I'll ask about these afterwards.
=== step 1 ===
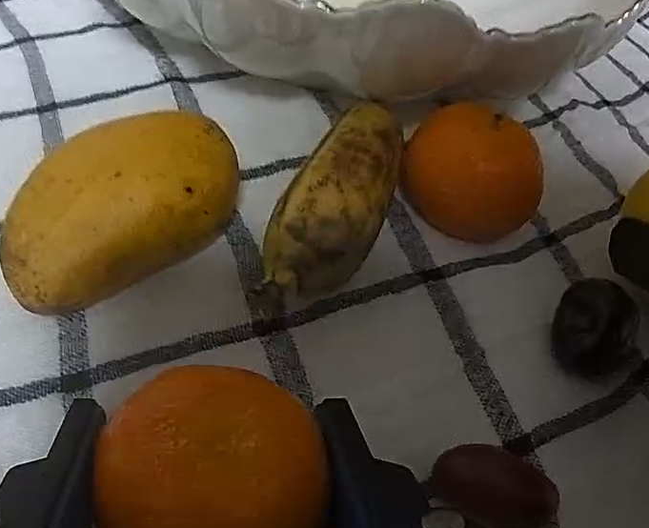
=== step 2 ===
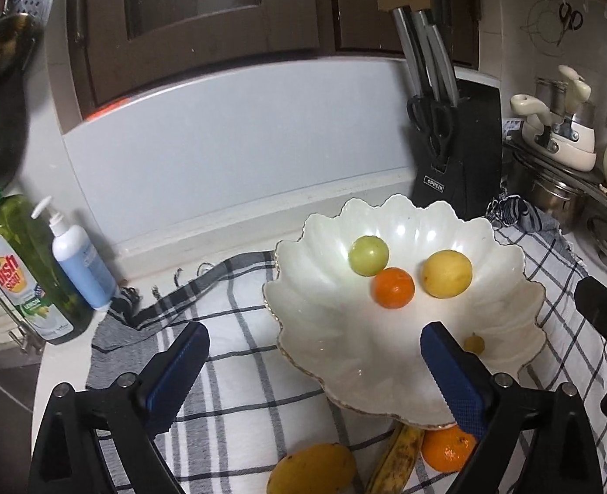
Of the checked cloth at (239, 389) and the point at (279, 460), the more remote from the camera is the checked cloth at (239, 389).
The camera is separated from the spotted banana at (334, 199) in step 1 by 16 centimetres.
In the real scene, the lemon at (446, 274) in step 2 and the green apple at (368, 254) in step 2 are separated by 9 centimetres, point to point.
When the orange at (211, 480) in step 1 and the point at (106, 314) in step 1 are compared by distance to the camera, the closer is the orange at (211, 480) in step 1.
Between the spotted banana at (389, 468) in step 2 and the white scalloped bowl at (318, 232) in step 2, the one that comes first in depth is the spotted banana.
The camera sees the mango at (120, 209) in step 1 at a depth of 14 centimetres.
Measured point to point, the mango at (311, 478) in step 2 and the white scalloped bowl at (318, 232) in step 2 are 26 centimetres apart.
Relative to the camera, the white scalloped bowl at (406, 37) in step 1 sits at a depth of 17 centimetres.
